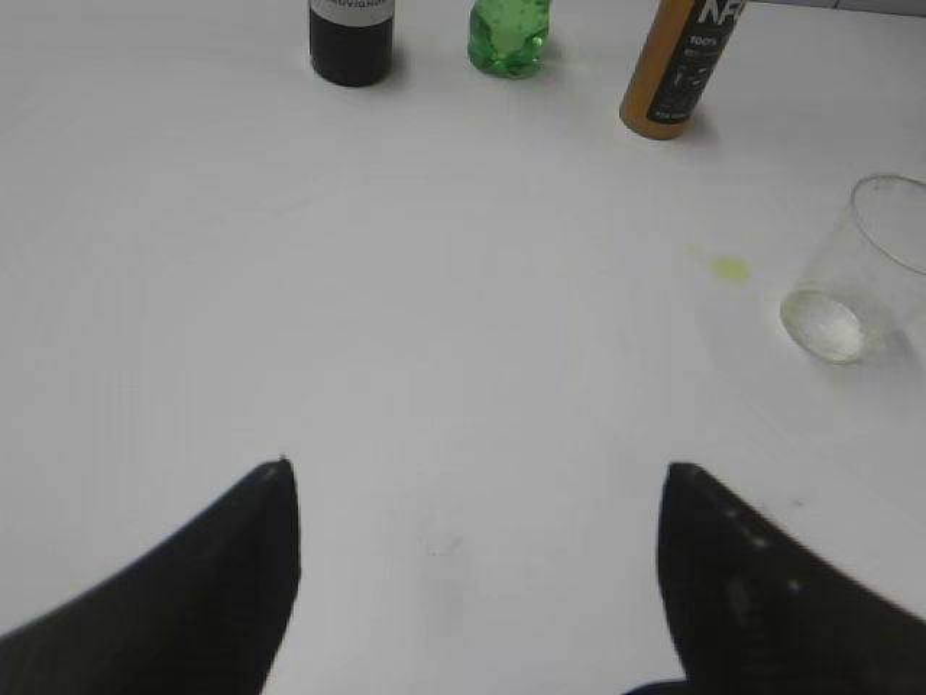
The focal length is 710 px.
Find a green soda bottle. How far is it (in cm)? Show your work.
Pixel: (510, 29)
Edge pixels: (469, 39), (546, 39)
Apparent size = 546 - 469 = 77 px
Real size ≈ 5.5 cm
Distance from the camera = focal length * real size / apparent size = 710 * 5.5 / 77 = 50.7 cm
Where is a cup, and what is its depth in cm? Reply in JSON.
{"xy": [860, 288], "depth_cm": 36.0}
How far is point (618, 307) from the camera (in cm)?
40.7
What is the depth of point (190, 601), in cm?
7.9
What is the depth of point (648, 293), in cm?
41.5
